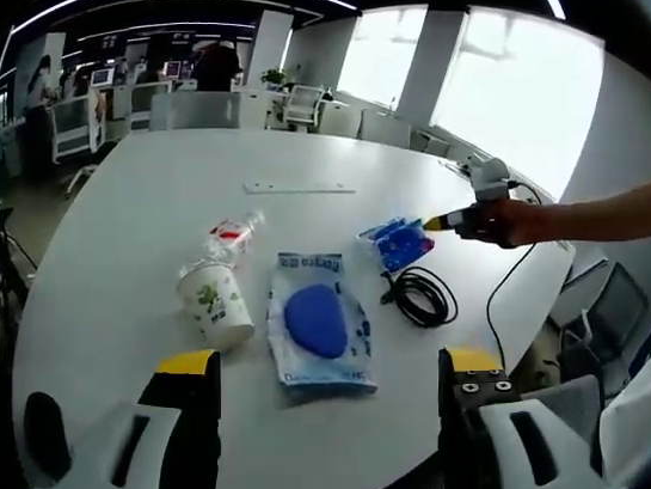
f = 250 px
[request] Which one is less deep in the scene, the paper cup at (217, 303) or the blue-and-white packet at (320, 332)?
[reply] Going with the paper cup.
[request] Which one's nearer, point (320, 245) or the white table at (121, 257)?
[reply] I'd say the white table at (121, 257).
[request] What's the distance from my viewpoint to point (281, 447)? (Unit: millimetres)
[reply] Roughly 176 mm.
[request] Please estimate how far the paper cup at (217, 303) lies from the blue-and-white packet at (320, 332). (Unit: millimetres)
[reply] approx 125 mm
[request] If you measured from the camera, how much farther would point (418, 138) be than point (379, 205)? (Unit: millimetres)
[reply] Estimated 1720 mm.
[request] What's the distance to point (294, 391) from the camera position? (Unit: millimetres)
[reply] Depth: 229 mm.
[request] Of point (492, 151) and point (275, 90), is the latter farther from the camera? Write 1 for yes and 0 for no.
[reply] 1
